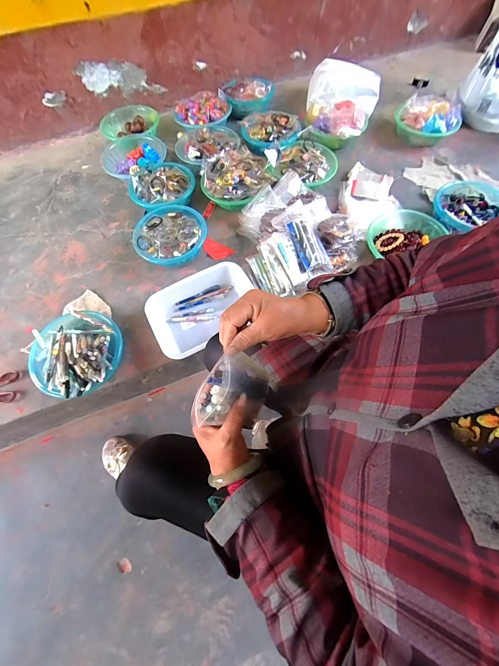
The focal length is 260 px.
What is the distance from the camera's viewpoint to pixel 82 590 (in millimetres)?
653

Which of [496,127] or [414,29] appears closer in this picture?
[496,127]

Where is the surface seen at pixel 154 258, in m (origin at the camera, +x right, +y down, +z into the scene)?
(-0.286, -0.223, 0.773)

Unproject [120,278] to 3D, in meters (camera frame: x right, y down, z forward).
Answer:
(-0.419, -0.176, 0.832)

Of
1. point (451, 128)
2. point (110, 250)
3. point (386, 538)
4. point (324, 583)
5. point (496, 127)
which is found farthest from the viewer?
point (496, 127)

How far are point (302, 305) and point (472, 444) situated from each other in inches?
8.05

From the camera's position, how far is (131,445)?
0.764 m

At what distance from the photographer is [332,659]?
0.220 m

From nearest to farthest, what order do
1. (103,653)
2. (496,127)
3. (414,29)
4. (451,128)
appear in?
(103,653) → (451,128) → (496,127) → (414,29)

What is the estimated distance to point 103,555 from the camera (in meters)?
0.662

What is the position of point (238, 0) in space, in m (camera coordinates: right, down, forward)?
(-0.048, -1.311, 1.024)

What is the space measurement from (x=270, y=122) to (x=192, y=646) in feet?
5.320

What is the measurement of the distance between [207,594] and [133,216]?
3.829 feet

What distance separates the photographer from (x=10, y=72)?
957mm

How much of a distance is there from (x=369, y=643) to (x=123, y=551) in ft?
2.336

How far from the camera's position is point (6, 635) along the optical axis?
2.006 ft

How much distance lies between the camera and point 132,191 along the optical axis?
2.873ft

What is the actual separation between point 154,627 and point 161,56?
6.266 ft

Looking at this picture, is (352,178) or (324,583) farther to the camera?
(352,178)

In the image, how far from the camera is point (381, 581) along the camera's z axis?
19.2 centimetres

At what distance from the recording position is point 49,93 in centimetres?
104.2

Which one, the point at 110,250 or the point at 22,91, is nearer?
the point at 110,250

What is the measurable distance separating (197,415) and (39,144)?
1.546 meters
